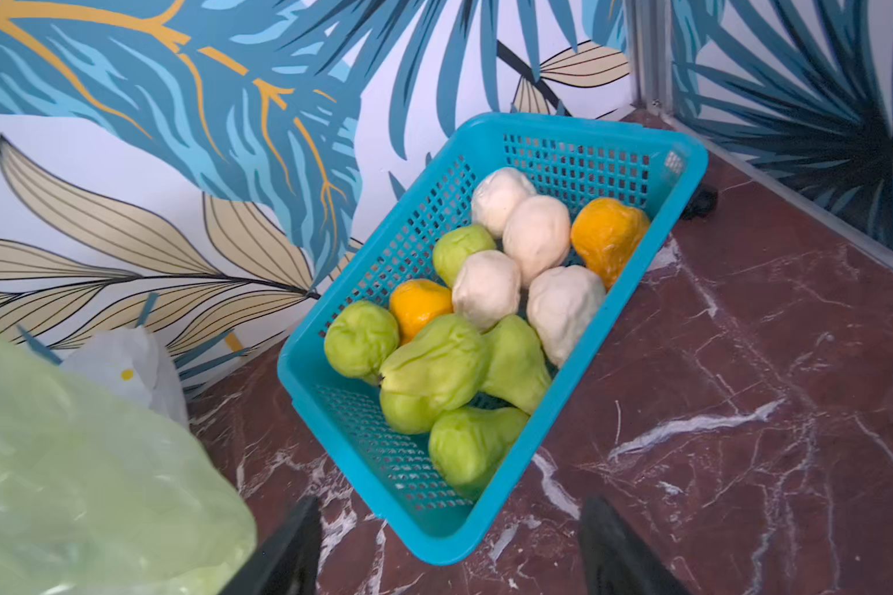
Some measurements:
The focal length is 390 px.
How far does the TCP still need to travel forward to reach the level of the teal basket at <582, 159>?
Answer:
approx. 34.4 centimetres
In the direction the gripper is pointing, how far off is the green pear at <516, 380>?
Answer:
approx. 20.7 centimetres
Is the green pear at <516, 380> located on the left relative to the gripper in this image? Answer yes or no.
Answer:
no
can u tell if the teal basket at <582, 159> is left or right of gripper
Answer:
right
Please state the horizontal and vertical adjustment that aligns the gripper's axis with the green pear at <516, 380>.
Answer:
right 5.7 centimetres, down 12.5 centimetres
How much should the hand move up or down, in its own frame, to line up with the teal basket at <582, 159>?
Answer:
up 2.5 centimetres
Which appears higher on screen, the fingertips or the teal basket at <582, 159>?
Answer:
the teal basket at <582, 159>
